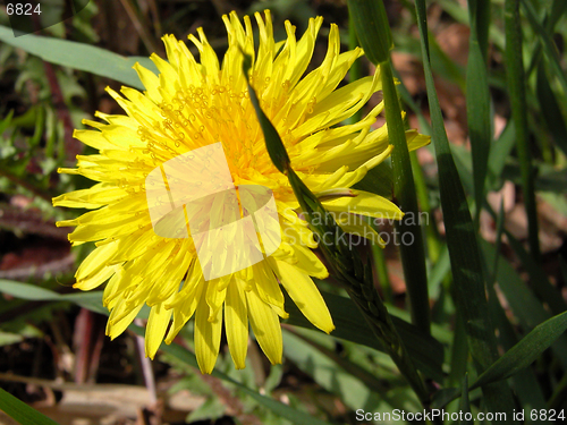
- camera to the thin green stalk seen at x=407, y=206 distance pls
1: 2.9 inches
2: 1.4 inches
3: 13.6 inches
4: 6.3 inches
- 1
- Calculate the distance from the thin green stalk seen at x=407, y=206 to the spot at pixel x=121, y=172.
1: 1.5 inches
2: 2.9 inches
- 1
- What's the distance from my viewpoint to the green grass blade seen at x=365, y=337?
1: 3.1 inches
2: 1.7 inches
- 1
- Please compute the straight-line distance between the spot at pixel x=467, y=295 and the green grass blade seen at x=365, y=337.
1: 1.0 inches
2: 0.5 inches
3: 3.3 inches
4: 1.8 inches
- 2
